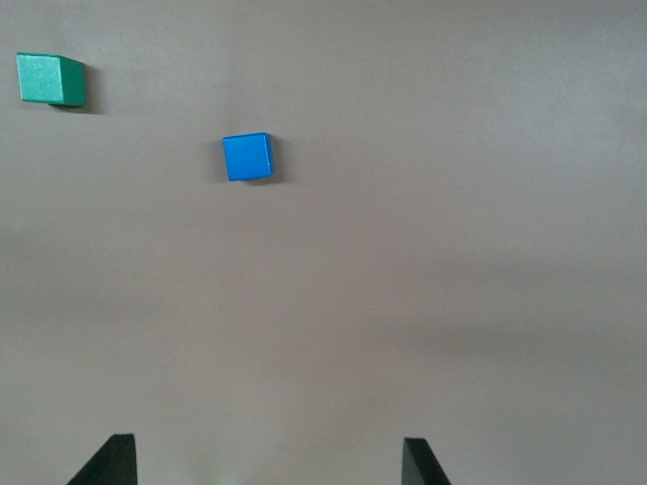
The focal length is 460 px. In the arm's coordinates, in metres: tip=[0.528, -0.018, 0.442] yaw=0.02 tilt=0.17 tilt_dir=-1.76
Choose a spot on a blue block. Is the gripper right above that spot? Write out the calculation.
Blue block: pixel (247, 151)
Where the gripper would land: (304, 234)
Gap right in the image ≈ -0.062 m
Gap up in the image ≈ 0.104 m
Image right, in the arm's axes = (cos(yaw), sin(yaw)) = (cos(0.02), sin(0.02)) = (1.000, 0.020)
Image up, in the arm's axes = (-sin(yaw), cos(yaw)) = (-0.020, 1.000)
Move = gap right × image right + gap up × image up = -0.062 × (1.000, 0.020) + 0.104 × (-0.020, 1.000) = (-0.064, 0.103) m
New position = tip + move = (0.528, -0.018) + (-0.064, 0.103) = (0.464, 0.085) m
Distance to move = √((-0.064)² + 0.103²) = 0.121 m
Lined up (within 0.02 m)? 0.121 ≥ 0.02, so no
